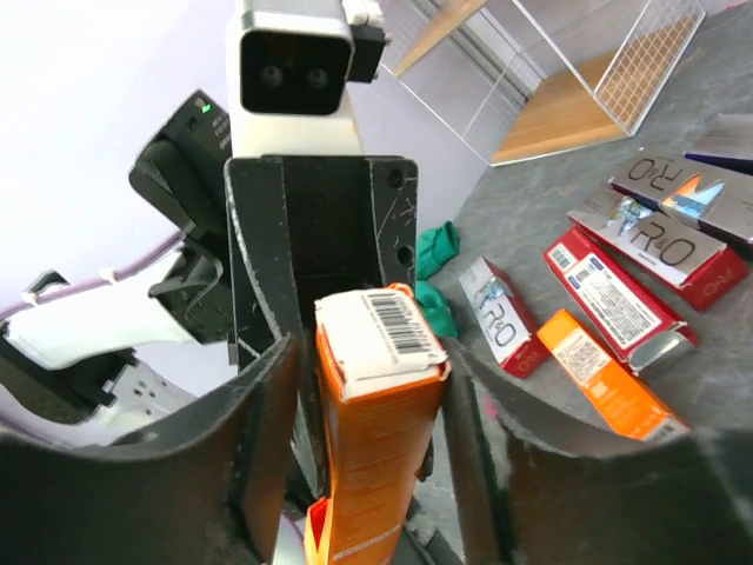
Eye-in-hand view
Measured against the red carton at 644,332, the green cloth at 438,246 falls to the left in the image.
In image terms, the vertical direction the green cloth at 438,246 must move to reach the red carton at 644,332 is down.
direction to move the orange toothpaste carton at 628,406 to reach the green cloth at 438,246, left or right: left
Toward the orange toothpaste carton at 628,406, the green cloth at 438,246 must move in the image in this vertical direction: down.
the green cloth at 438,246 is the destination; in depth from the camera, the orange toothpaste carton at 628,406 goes farther
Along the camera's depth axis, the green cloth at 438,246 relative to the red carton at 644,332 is farther.
